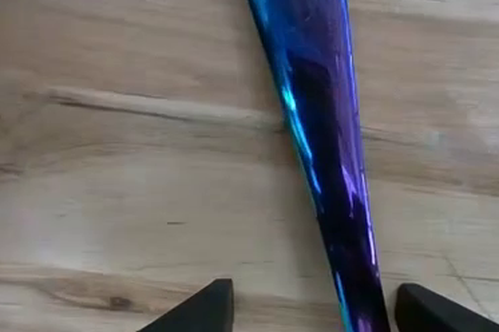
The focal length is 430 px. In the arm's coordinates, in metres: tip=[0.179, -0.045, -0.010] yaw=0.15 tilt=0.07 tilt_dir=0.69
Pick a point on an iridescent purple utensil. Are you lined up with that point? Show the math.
Iridescent purple utensil: at (331, 182)
Going straight down, the gripper lands at: (316, 296)
Gap right in the picture ≈ 0.003 m
Gap up in the picture ≈ 0.030 m
Picture right, in the arm's axes = (cos(yaw), sin(yaw)) = (cos(0.15), sin(0.15)) = (0.989, 0.149)
Picture up, in the arm's axes = (-sin(yaw), cos(yaw)) = (-0.149, 0.989)
Move = gap right × picture right + gap up × picture up = 0.003 × (0.989, 0.149) + 0.030 × (-0.149, 0.989) = (-0.002, 0.030) m
Target = tip + move = (0.179, -0.045) + (-0.002, 0.030) = (0.177, -0.015) m
Distance to move = √((-0.002)² + 0.030²) = 0.030 m
Lined up (within 0.02 m)? 0.030 ≥ 0.02, so no
